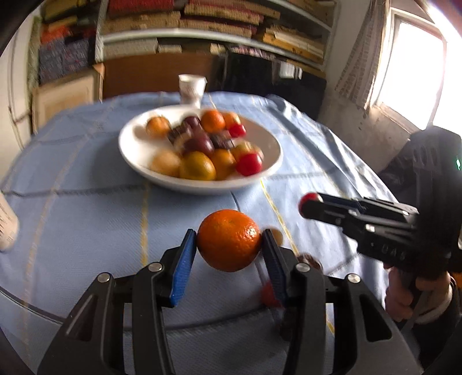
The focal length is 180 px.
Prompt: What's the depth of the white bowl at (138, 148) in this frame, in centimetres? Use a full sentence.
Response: The range from the camera to the white bowl at (138, 148) is 24.2 cm.

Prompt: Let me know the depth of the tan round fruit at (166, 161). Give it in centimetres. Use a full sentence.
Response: The z-distance from the camera to the tan round fruit at (166, 161) is 19.0 cm.

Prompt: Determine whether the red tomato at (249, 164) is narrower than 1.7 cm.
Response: no

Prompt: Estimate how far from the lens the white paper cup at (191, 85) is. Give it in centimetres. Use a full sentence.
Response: Looking through the camera, the white paper cup at (191, 85) is about 38.3 cm away.

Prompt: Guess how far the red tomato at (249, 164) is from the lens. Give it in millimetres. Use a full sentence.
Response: In camera coordinates, the red tomato at (249, 164) has a depth of 200 mm.

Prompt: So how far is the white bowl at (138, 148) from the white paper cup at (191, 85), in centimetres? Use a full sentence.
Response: A straight line from the white bowl at (138, 148) to the white paper cup at (191, 85) would be 24.9 cm long.

